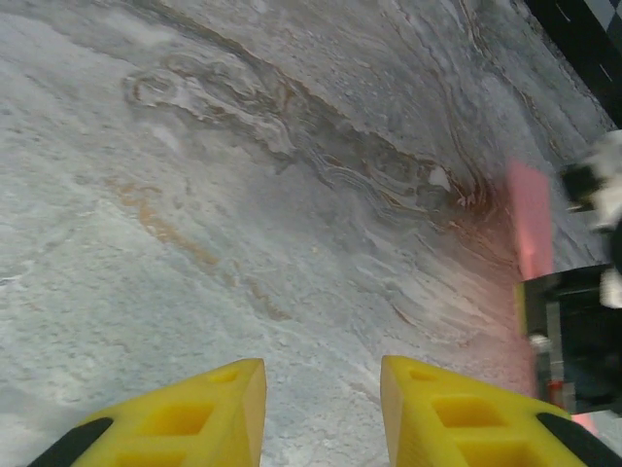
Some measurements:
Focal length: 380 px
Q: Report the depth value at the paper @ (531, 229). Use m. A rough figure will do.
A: About 0.34 metres from the camera.
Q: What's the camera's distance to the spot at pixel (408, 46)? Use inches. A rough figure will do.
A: 12 inches, roughly.
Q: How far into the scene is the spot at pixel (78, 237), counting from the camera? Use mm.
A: 188 millimetres from the camera.
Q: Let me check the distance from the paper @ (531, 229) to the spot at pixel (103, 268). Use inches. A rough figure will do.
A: Estimated: 13 inches.
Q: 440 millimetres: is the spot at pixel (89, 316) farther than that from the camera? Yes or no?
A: No
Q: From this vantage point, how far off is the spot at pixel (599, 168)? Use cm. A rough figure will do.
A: Its depth is about 18 centimetres.
